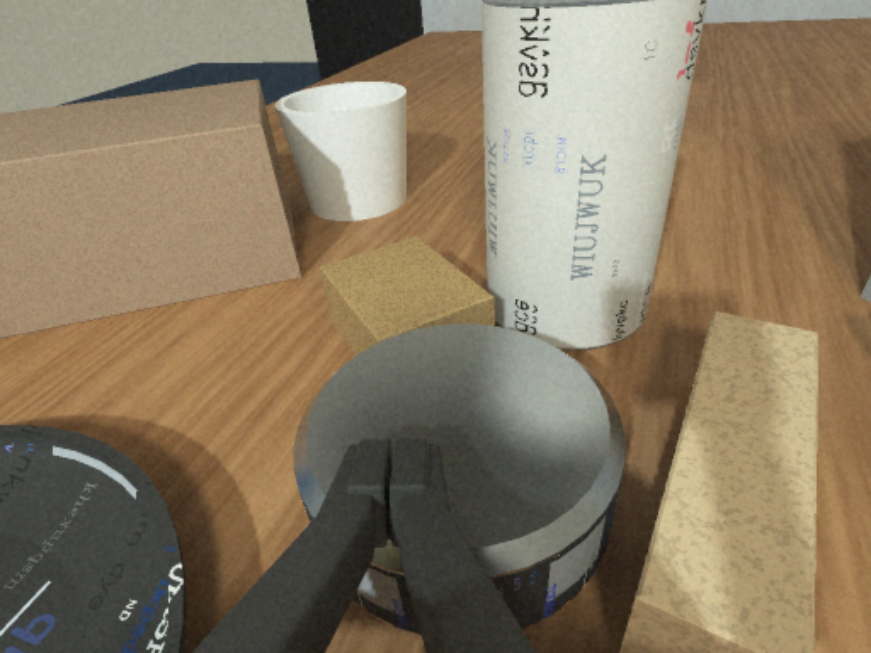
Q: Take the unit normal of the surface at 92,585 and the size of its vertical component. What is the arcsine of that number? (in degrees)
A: 76
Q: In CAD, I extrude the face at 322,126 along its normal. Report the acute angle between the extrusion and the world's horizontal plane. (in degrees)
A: 5
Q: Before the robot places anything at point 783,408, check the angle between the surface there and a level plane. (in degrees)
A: 0
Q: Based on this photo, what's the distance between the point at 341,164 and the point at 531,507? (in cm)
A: 23.7
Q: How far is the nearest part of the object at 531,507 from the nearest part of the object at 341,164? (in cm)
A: 16.0
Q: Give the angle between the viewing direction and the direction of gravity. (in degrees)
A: 54
